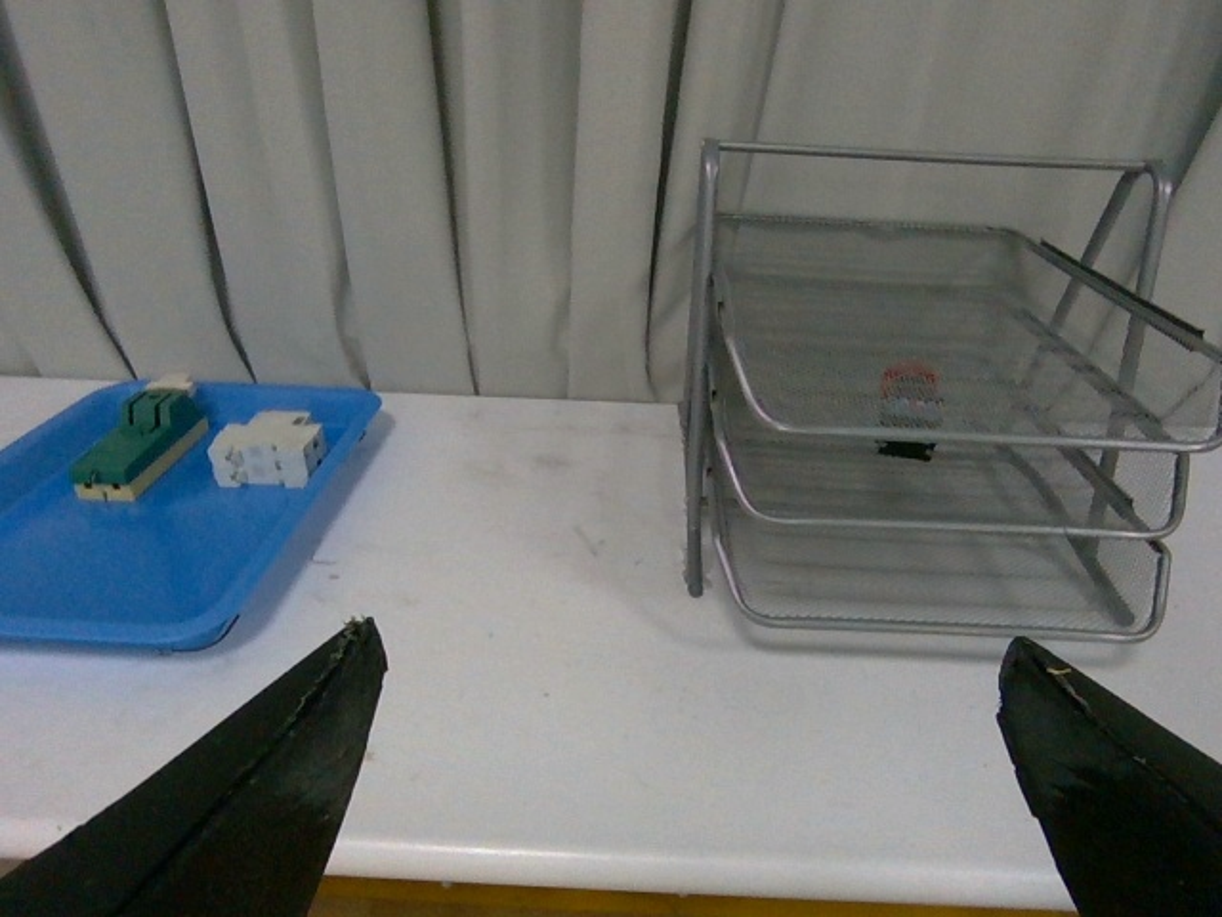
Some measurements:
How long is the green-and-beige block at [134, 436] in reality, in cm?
12.3

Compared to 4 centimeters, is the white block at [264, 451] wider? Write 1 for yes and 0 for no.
1

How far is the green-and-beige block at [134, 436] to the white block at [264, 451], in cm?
11.7

